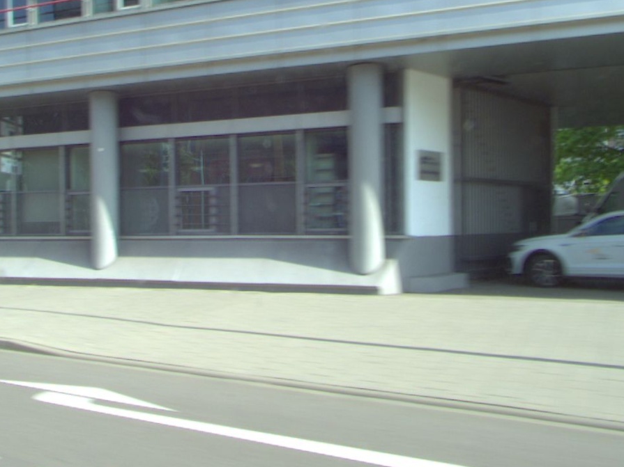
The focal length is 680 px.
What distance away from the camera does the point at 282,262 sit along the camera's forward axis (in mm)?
14092

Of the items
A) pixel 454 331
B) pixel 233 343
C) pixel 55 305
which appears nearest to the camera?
pixel 233 343

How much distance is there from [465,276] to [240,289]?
465cm

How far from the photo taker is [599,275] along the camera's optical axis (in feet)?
46.4

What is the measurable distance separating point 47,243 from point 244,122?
5.75 m

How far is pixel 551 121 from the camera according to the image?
18.6 metres

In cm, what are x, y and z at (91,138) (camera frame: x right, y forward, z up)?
(-522, 1568, 218)

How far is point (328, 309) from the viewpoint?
458 inches

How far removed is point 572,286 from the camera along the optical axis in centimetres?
1544

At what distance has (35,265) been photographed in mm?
15581

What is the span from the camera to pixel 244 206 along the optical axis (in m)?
15.0

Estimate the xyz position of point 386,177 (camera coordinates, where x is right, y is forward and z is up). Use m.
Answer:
(1.42, 13.90, 1.07)

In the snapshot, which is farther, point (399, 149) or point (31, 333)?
point (399, 149)

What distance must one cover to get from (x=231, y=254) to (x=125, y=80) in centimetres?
427

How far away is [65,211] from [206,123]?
169 inches

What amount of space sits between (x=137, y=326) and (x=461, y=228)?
8.14 metres

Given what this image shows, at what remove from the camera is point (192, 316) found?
1085 centimetres

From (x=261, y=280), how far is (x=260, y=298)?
1095 millimetres

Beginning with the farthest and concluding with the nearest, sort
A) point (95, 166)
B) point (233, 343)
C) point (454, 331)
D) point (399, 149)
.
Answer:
1. point (95, 166)
2. point (399, 149)
3. point (454, 331)
4. point (233, 343)

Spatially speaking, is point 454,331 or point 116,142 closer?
point 454,331

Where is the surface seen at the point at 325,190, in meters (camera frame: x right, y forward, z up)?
(0.25, 15.22, 0.91)

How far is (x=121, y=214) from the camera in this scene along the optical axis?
622 inches

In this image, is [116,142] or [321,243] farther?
[116,142]
